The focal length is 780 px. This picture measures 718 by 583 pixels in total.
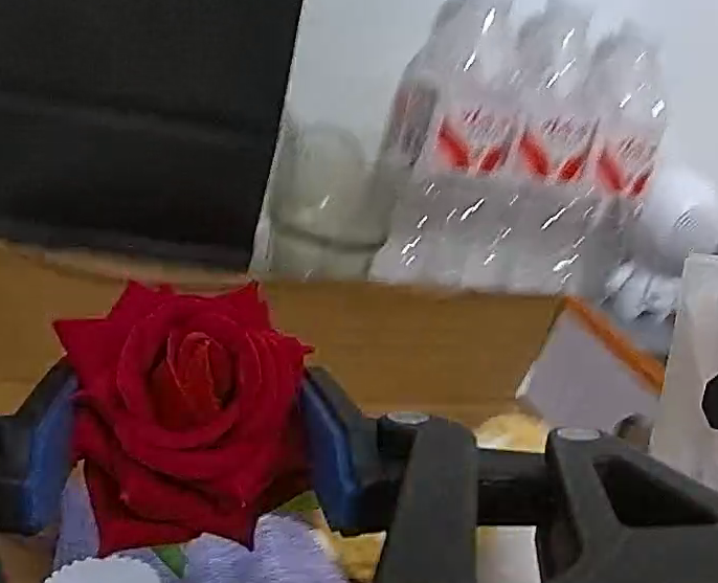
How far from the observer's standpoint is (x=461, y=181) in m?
0.489

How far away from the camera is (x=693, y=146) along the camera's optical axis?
609 mm

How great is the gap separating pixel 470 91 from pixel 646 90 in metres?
0.149

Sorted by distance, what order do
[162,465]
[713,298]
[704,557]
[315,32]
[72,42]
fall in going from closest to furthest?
[704,557], [162,465], [713,298], [72,42], [315,32]

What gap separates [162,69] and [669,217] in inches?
15.09

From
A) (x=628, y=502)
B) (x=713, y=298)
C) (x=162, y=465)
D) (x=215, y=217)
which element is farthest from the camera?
(x=215, y=217)

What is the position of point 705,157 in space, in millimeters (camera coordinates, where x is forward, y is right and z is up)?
(619, 302, 103)

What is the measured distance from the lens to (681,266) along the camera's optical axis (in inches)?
22.39

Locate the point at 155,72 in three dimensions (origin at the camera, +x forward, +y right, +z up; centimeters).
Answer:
(34.3, -9.3, 10.1)

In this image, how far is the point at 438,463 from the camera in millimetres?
97

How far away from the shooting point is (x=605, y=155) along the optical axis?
51.5cm

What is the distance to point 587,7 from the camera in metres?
0.481

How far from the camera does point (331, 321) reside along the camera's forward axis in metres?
0.384

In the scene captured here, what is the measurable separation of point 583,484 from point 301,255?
38.8cm

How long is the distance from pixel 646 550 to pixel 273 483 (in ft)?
0.254

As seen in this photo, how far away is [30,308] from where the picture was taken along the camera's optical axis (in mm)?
328

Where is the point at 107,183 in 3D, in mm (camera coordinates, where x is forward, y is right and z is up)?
(359, -120, 51)

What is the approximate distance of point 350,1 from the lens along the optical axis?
1.546ft

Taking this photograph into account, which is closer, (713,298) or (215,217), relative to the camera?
(713,298)

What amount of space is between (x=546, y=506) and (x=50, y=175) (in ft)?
1.032

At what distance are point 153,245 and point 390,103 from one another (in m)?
0.210

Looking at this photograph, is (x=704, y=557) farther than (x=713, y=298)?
No

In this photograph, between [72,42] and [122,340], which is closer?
[122,340]
